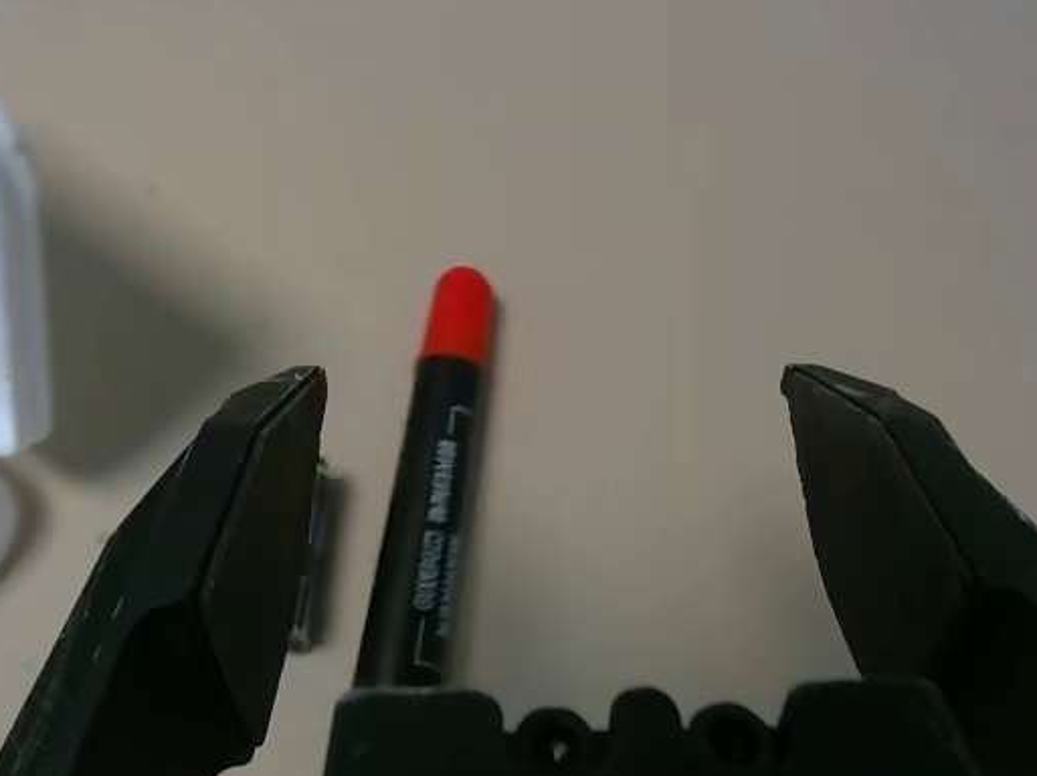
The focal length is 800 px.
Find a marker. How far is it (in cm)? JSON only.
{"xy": [413, 593], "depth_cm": 17.4}
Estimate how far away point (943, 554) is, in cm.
8.0
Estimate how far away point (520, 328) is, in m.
0.23
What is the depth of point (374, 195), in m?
0.26
